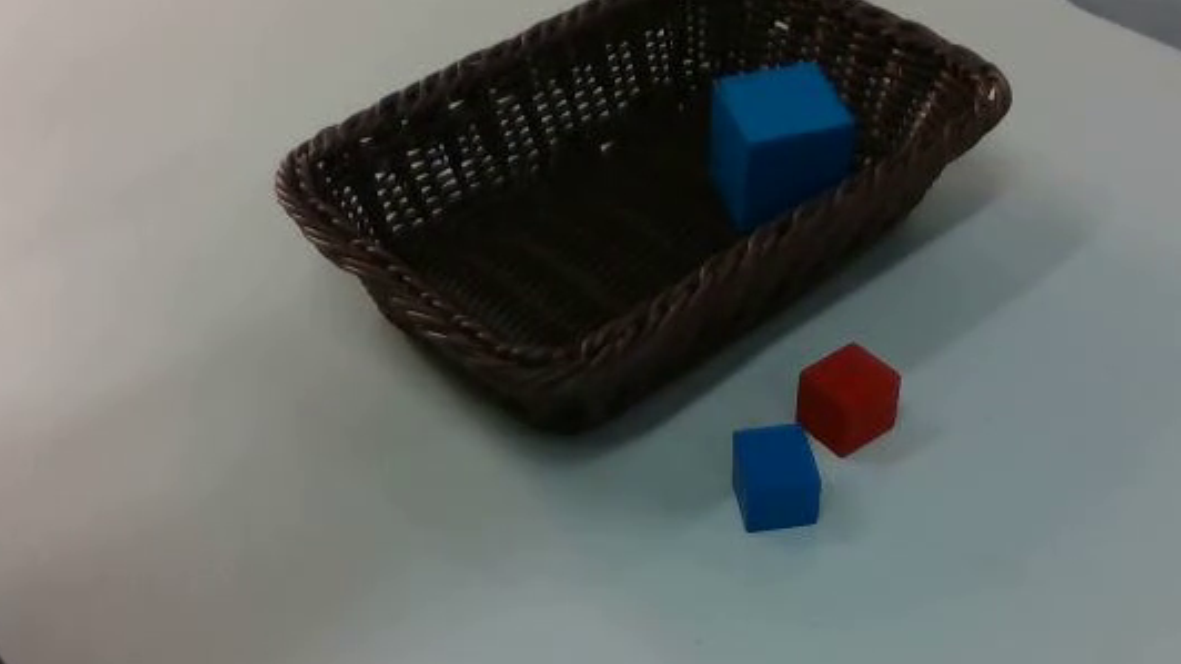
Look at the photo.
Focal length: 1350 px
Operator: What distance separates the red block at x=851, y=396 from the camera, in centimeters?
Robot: about 53.5 centimeters
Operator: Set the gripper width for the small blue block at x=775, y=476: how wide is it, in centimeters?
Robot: about 3.3 centimeters
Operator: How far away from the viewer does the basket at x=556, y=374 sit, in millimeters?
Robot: about 493 millimeters
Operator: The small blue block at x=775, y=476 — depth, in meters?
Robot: about 0.510 meters
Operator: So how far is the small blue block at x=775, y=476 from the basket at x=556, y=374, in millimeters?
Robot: about 92 millimeters
